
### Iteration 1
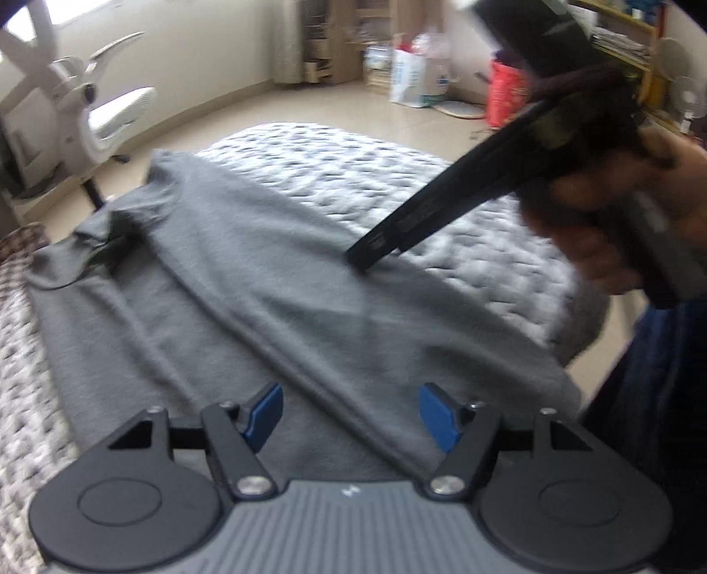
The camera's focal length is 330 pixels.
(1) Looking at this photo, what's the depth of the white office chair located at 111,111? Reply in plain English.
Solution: The depth is 23.8 in.
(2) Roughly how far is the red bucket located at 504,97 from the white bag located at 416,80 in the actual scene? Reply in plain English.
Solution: It's about 19.3 in.
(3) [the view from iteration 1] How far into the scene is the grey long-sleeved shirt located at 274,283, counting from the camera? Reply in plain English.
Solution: Somewhere near 9.1 in.
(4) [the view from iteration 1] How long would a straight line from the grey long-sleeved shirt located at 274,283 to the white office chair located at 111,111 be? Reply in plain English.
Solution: approx 35.2 in

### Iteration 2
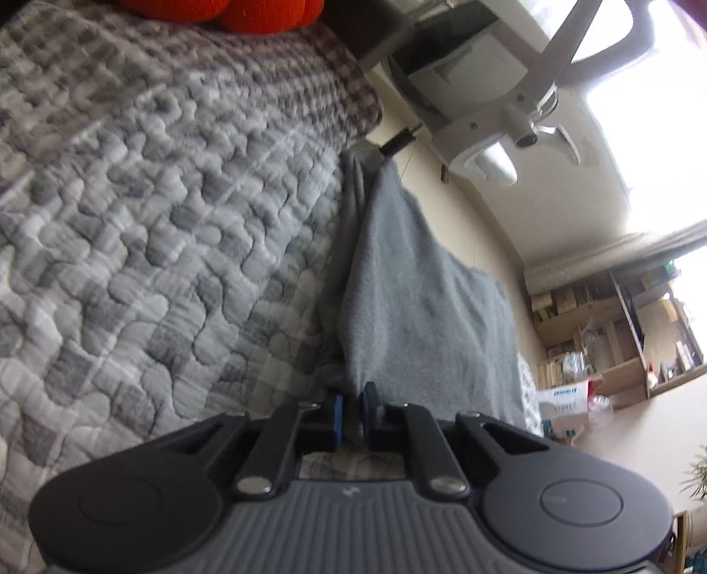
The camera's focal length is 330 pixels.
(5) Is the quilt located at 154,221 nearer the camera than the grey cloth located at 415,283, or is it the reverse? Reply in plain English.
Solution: The quilt is the nearer one.
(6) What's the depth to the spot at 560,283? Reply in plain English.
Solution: 80.1 in.
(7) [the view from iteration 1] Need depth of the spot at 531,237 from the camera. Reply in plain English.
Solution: It's roughly 10.1 in from the lens.

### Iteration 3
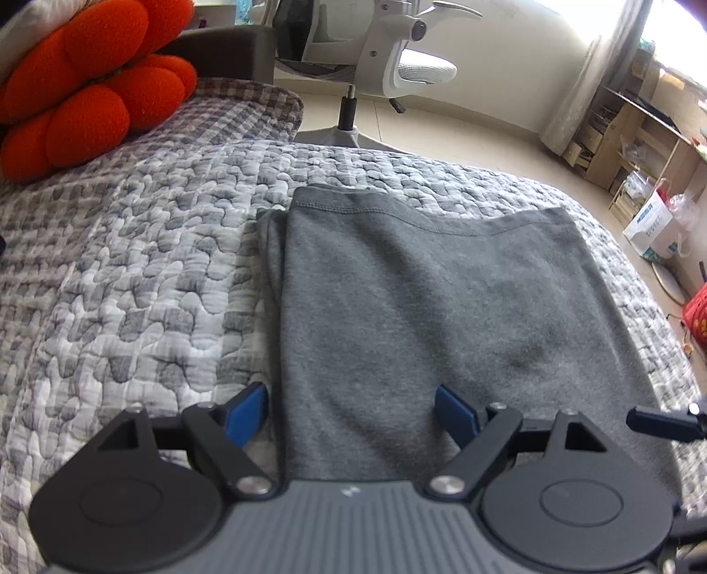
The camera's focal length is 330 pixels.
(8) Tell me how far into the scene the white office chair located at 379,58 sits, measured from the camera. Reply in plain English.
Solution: Its depth is about 22.2 in.
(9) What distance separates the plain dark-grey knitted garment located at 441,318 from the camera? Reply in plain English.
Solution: 7.4 in or so.
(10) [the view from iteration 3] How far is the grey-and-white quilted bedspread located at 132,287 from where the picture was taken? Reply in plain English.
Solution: I'd estimate 7.2 in.
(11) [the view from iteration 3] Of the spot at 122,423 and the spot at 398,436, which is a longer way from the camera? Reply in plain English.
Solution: The spot at 398,436, by depth.
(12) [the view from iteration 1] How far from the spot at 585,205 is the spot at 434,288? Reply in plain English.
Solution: About 4.7 in apart.
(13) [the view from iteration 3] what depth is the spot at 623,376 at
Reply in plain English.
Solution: Estimated at 7.2 in.
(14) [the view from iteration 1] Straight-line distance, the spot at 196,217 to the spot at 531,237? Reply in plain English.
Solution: ~12.2 in
